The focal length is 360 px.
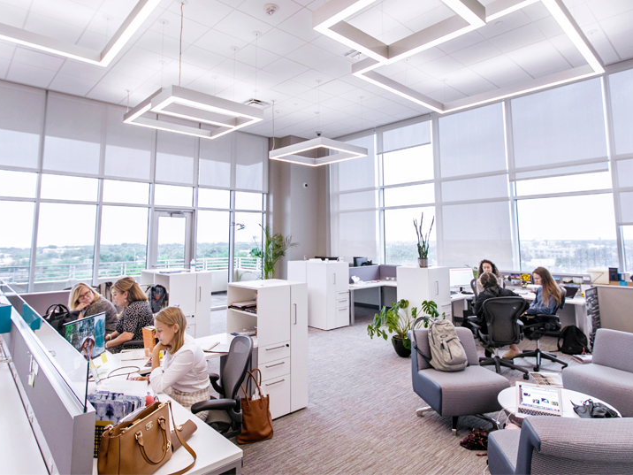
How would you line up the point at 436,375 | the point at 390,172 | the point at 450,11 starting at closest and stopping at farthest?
the point at 436,375 < the point at 450,11 < the point at 390,172

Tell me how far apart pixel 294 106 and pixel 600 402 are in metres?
6.31

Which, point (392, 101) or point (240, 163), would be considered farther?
point (240, 163)

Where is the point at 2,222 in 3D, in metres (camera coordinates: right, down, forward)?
(-4.98, -0.24, 5.78)

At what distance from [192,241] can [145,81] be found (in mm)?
3184

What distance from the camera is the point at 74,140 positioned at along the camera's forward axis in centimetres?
631

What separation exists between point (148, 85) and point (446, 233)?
5.98 metres

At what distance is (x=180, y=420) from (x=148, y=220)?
241 inches

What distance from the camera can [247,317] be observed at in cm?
346

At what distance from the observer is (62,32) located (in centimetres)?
449

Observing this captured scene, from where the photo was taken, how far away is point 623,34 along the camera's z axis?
4.55 meters

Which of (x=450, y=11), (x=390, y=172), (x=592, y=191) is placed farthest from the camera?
(x=390, y=172)

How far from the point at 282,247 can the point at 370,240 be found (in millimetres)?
2114

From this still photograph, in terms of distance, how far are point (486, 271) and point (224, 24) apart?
4875mm

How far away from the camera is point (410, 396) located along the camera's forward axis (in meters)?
3.43

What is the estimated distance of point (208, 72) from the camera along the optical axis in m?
5.56

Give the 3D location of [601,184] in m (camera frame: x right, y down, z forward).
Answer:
(4.40, -0.82, 5.42)

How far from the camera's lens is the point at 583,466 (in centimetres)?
136

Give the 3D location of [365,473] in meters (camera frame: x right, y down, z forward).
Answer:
(0.32, 1.51, 2.28)

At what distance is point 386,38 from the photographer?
185 inches

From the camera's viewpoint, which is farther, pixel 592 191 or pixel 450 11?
pixel 592 191

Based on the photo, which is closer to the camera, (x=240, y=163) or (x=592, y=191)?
(x=592, y=191)

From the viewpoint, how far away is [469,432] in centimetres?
273
